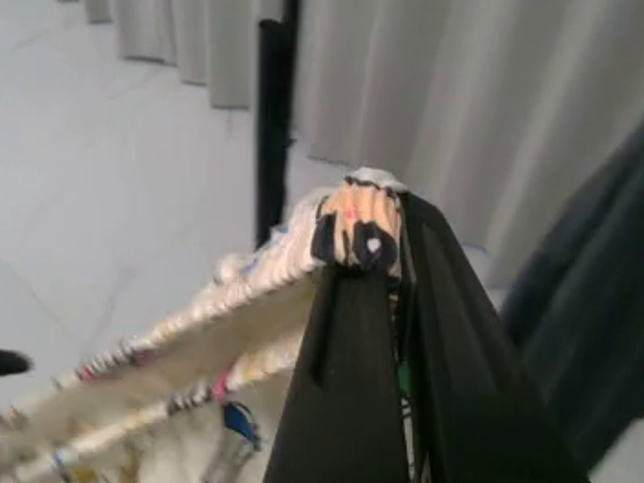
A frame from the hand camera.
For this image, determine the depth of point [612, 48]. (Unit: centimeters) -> 96 cm
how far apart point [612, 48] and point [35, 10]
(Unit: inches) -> 74 in
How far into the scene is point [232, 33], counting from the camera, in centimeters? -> 157 cm
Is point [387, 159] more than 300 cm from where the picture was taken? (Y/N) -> N
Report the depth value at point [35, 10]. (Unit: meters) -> 2.04 m
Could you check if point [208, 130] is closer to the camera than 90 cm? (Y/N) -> N
